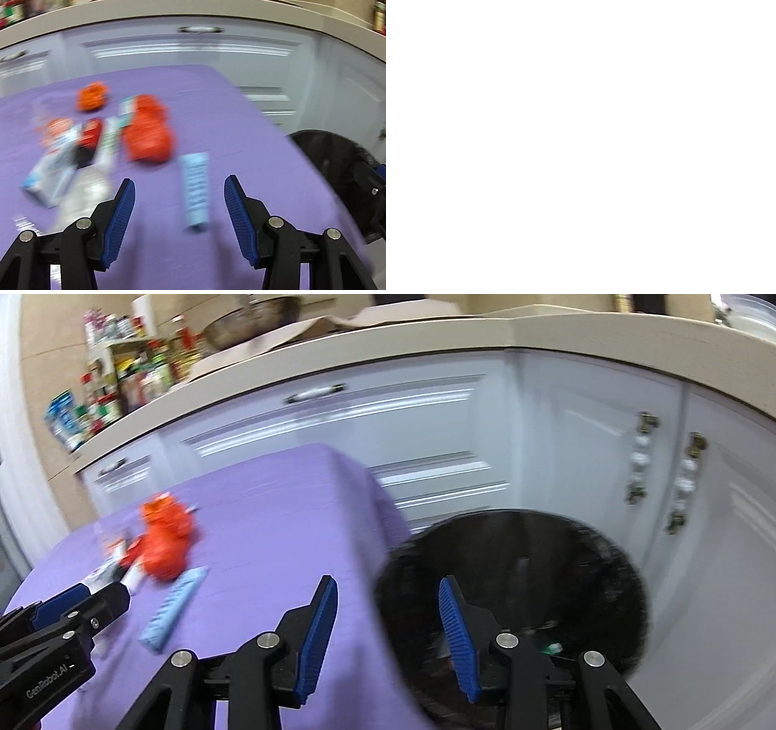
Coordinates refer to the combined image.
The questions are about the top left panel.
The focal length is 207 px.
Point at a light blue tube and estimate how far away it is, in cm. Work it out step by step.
Pixel: (195, 192)
Endpoints: (182, 194), (208, 191)
Size in pixels = sqrt((208 - 182)^2 + (194 - 191)^2) = 26 px
Actual size: about 2.3 cm
Depth = focal length * actual size / size in pixels = 207 * 2.3 / 26 = 18.3 cm
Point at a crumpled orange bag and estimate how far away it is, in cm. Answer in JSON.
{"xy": [147, 137], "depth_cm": 19.7}
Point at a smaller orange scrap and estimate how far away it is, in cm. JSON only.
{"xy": [92, 97], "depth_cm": 29.1}
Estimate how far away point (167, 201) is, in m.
0.178
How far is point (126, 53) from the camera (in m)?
0.540
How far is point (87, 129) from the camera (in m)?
0.233
